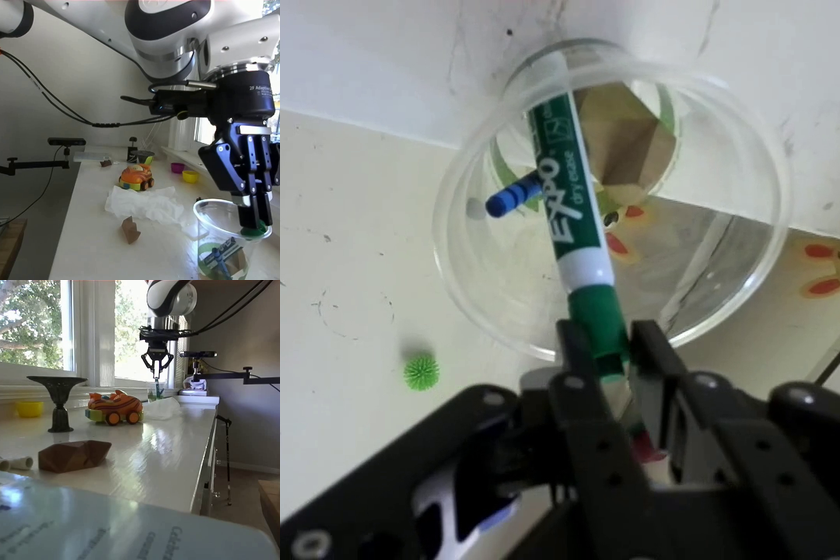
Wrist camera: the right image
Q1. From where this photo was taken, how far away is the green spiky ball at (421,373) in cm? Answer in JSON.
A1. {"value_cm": 61.7}

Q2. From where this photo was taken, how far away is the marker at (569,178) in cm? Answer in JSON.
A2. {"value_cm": 18.9}

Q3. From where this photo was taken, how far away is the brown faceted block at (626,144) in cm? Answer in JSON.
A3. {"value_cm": 20.8}

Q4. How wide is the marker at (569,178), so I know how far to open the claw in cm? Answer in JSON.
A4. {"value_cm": 1.7}

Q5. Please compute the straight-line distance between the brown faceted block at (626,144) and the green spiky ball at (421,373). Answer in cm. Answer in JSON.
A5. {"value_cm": 45.7}

